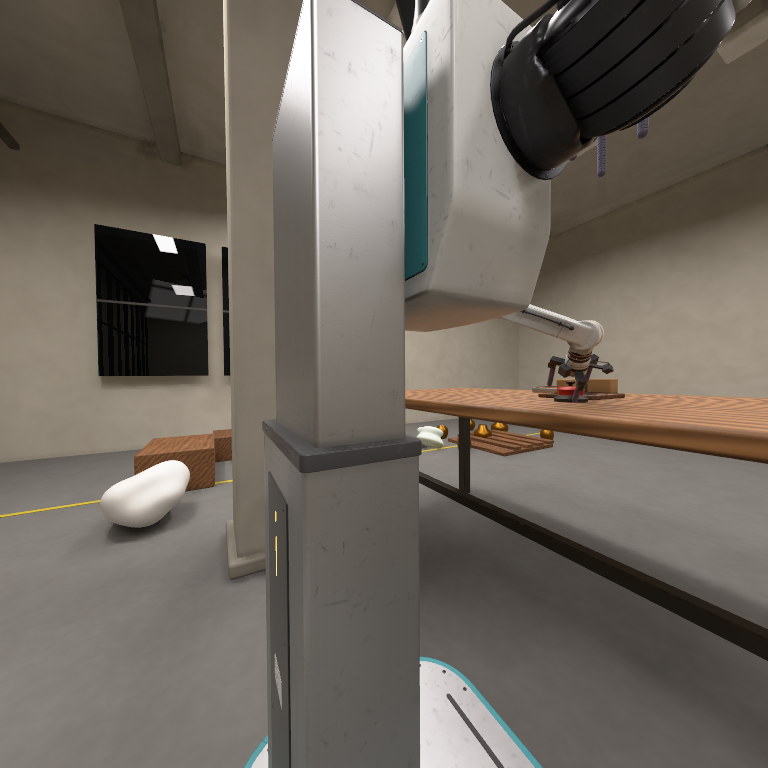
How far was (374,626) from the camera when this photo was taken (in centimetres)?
28.2

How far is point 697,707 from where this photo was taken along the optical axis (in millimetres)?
855

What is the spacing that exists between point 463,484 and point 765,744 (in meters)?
1.69

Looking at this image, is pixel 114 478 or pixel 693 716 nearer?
pixel 693 716

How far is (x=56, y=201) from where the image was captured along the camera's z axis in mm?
3714

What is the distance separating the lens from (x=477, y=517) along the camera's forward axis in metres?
2.03

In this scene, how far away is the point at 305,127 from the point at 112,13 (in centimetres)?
453.0

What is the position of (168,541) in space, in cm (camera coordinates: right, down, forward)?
(-125.7, 91.8, 176.3)

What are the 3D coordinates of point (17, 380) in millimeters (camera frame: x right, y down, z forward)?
(-4332, -41, 3574)

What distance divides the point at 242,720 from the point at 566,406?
1273mm

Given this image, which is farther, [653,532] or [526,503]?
[526,503]

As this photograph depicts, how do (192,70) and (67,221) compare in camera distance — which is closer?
(192,70)

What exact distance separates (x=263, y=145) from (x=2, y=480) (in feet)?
12.96

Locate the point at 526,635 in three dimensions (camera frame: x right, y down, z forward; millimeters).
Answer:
(518, 914, 1099)

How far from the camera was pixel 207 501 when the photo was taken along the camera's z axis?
233.7 centimetres

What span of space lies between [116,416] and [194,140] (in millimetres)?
3872

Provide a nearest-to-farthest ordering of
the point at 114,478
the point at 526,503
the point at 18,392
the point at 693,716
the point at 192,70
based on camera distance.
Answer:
the point at 693,716, the point at 526,503, the point at 114,478, the point at 192,70, the point at 18,392

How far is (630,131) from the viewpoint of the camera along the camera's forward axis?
4.04m

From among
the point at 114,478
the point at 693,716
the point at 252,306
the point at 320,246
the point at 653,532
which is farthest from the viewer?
the point at 114,478

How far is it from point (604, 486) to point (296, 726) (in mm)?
3060

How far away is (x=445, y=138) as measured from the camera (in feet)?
0.95

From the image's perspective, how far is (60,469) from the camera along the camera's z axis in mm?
3224

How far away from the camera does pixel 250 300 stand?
1.47 metres
